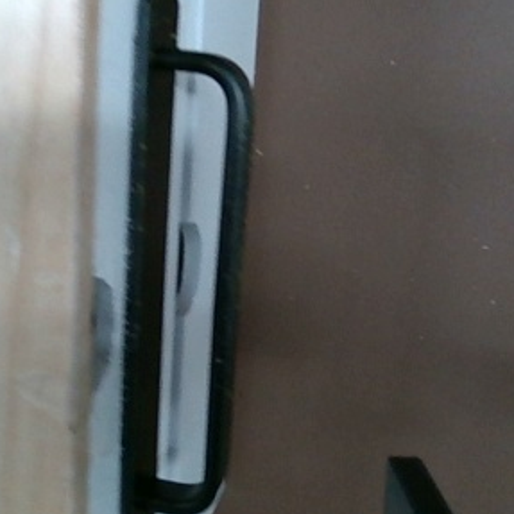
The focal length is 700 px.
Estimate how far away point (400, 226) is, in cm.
37.1
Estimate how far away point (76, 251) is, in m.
0.187
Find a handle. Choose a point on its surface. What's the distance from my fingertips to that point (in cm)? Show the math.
Where the fingertips would meet: pixel (182, 495), depth ≈ 16.4 cm
Handle: pixel (151, 495), depth ≈ 24.3 cm
Forward = object depth − fingertip depth = 24.3 − 16.4 = 7.9 cm
Right of the fingertips ≈ -1.6 cm
Down from the fingertips ≈ 3.0 cm
Total distance = √(forward² + right² + down²) = √(7.9² + (-1.6)² + 3.0²) = 8.6 cm
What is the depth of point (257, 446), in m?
0.421
